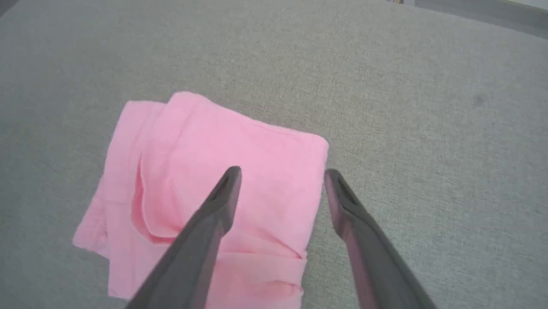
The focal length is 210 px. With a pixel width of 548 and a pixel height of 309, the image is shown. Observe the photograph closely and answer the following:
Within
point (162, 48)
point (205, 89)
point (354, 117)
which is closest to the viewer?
point (354, 117)

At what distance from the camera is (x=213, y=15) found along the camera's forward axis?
0.902ft

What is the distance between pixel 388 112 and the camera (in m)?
0.205

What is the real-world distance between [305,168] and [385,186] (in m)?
0.073

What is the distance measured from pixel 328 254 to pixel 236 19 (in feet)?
0.933

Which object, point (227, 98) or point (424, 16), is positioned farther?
point (424, 16)

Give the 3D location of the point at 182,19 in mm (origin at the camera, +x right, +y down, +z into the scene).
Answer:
(-121, -175, 274)

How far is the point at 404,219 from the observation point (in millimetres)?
169

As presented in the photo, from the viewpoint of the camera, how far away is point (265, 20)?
0.265 meters

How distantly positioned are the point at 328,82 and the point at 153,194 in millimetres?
190

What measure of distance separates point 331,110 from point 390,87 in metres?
0.069

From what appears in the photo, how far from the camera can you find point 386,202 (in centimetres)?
17.4

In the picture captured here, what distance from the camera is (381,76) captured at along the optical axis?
0.729ft

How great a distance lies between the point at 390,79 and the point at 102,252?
302 mm

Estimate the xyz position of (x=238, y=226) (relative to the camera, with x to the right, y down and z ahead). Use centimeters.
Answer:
(-2.5, 5.1, 14.7)

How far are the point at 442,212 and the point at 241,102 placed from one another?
8.00 inches

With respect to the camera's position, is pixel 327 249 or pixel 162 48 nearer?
pixel 327 249

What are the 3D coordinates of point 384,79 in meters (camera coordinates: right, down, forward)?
(0.115, -0.078, 0.220)

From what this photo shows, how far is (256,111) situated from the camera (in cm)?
21.2

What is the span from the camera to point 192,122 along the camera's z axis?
0.174 meters

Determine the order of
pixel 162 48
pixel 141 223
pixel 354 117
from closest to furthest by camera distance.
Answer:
pixel 141 223 → pixel 354 117 → pixel 162 48

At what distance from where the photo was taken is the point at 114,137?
16.6 centimetres

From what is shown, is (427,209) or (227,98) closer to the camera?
(427,209)
